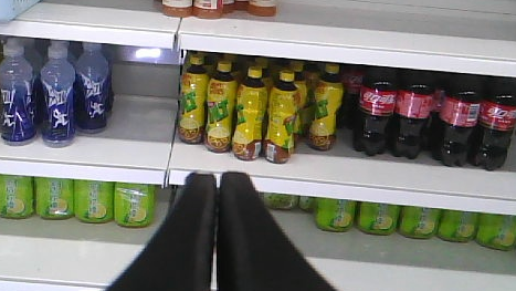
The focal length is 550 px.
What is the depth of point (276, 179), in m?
1.14
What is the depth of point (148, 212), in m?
1.37
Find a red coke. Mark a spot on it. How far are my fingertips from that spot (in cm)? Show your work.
Where the fingertips would meet: pixel (217, 212), depth ≈ 12.0 cm
Red coke: pixel (378, 92), depth ≈ 121.8 cm
Ahead = object depth - fingertip depth = 121.8 - 12.0 = 109.8 cm
Right of the fingertips ≈ 35.9 cm
Down from the fingertips ≈ 0.5 cm
Distance = √(ahead² + right² + down²) = √(109.8² + 35.9² + 0.5²) = 115.5 cm
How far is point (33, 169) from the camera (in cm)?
114.4
